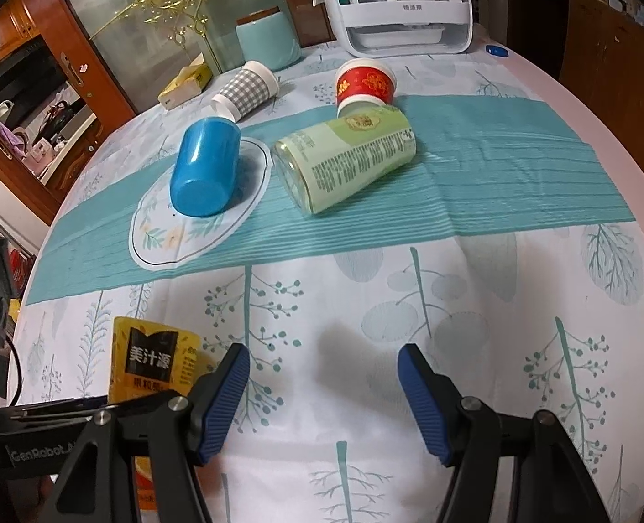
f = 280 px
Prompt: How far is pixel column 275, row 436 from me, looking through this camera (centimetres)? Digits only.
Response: 14.9

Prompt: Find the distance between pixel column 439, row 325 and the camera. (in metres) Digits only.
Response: 0.163

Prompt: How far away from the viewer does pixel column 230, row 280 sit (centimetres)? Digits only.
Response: 21.7

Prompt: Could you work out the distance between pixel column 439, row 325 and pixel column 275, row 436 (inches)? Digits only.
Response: 5.0

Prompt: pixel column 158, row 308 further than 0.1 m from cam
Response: Yes.

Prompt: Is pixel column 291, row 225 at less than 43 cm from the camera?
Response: Yes.

